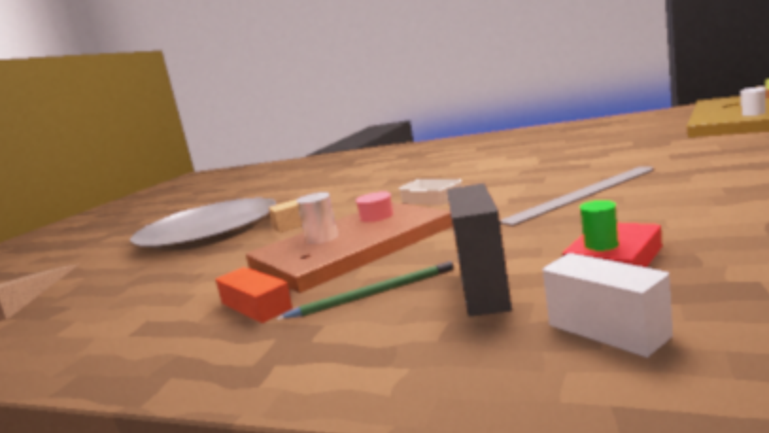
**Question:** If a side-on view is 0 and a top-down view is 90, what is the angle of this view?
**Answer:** about 16 degrees

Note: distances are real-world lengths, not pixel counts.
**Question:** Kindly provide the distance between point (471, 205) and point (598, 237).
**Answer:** about 4 inches

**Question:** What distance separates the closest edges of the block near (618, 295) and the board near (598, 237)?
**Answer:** about 2 inches

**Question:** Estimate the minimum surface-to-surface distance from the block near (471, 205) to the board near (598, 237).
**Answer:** about 2 inches

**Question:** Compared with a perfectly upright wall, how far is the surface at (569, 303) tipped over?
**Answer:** about 0 degrees

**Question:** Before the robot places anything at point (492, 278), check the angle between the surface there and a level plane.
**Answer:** about 90 degrees

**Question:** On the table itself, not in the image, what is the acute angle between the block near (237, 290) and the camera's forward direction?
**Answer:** about 39 degrees

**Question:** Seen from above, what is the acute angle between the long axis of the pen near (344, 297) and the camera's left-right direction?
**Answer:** about 18 degrees

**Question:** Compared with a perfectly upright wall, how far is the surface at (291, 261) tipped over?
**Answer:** about 89 degrees

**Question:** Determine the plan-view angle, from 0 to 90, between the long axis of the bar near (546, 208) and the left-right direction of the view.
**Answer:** about 30 degrees

